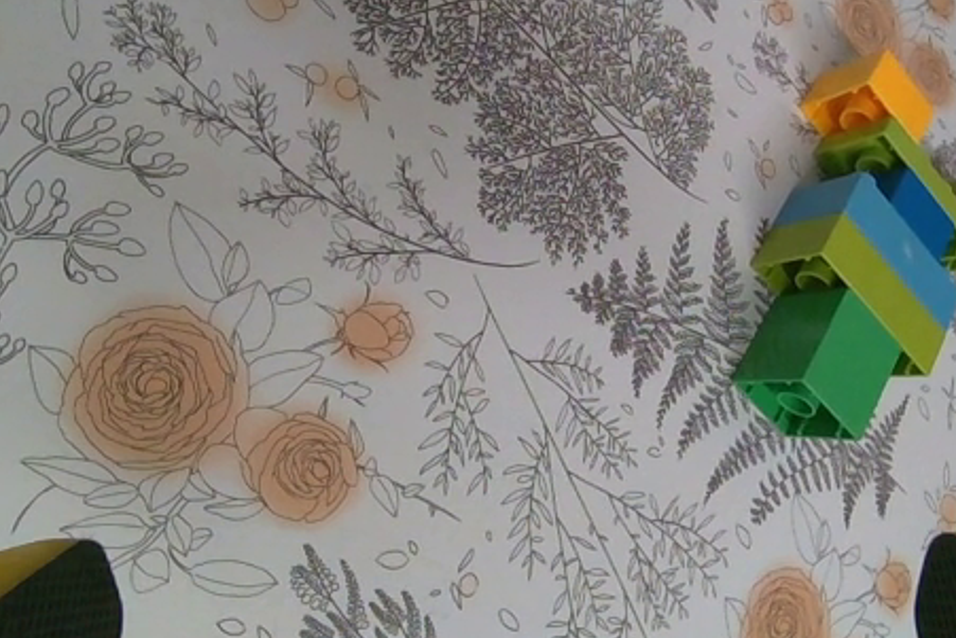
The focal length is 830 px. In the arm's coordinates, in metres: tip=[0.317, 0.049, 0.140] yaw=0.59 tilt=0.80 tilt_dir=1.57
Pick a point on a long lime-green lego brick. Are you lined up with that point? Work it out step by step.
Long lime-green lego brick: at (834, 240)
Where the gripper would land if lowered vertically: (257, 498)
Offset right in the picture ≈ 0.172 m
Offset up in the picture ≈ 0.074 m
Picture right, in the arm's axes = (cos(yaw), sin(yaw)) = (cos(0.59), sin(0.59)) = (0.831, 0.556)
Picture up, in the arm's axes = (-sin(yaw), cos(yaw)) = (-0.556, 0.831)
Move = offset right · picture right + offset up · picture up = 0.172 · (0.831, 0.556) + 0.074 · (-0.556, 0.831) = (0.102, 0.157) m
New position = tip + move = (0.317, 0.049) + (0.102, 0.157) = (0.419, 0.206) m
Length of the move = √(0.102² + 0.157²) = 0.187 m
Lined up (within 0.02 m)? 0.187 ≥ 0.02, so no
